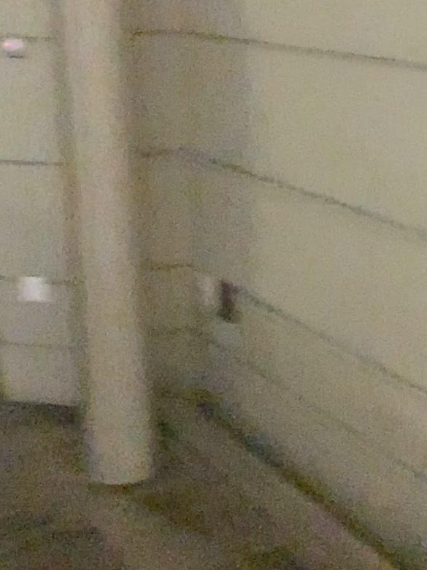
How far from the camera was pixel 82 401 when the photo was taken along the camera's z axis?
337cm

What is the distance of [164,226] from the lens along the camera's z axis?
3901 mm

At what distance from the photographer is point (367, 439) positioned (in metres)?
3.05

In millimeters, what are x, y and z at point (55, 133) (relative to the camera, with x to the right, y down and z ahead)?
(-445, -429, 3295)

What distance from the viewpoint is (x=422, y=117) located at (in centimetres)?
258

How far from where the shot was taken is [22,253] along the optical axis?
3.83m

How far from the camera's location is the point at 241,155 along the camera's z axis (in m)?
3.37

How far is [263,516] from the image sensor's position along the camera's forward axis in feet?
10.2

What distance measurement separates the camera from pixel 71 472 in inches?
136

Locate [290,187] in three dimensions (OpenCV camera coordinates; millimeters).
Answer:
(211, -265, 3156)

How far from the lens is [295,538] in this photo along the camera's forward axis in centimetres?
294
